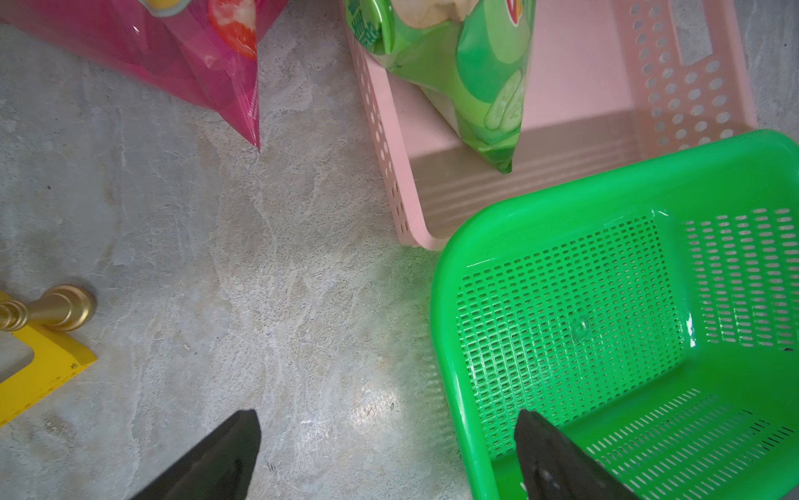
Operator: If you stood in front of the camera looking at it, would the gold knob at (65, 308) be on your left?
Robot: no
Operator: If the gripper moved left, as seen from its wrist camera, would that carry it toward the gold knob at (65, 308)?
Robot: yes
